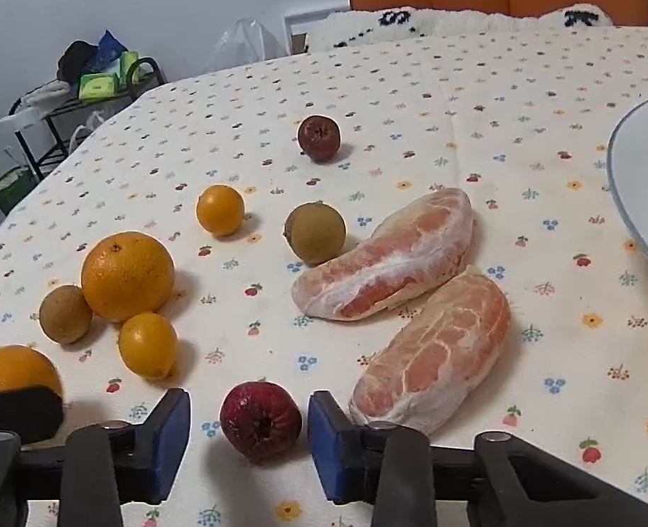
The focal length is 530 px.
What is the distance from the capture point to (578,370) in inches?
6.24

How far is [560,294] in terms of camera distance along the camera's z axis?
0.609 feet

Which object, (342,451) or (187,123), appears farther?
(187,123)

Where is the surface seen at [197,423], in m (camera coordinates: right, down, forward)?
(-0.043, 0.056, 0.175)

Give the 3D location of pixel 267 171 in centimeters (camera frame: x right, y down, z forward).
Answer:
(-3.3, -5.4, 30.9)

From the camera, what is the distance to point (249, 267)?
0.790ft

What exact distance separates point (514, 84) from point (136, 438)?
1.108ft

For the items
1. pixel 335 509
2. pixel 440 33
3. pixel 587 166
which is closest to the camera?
pixel 335 509

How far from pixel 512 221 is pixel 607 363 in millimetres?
85

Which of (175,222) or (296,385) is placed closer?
(296,385)

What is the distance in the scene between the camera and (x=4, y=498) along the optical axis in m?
0.065

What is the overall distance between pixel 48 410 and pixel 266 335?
0.088m

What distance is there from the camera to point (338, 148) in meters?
0.300

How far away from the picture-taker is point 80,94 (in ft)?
5.290

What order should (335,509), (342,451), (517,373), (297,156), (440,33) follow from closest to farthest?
1. (342,451)
2. (335,509)
3. (517,373)
4. (297,156)
5. (440,33)

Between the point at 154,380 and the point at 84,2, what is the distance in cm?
192.5

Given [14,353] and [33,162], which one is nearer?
[14,353]

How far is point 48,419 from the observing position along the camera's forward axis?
5.59 inches

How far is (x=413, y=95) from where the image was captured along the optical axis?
0.355 m

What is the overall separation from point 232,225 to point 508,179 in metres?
0.138

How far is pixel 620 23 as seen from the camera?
531 mm

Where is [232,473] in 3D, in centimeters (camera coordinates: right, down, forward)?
(-2.8, 6.6, 15.7)
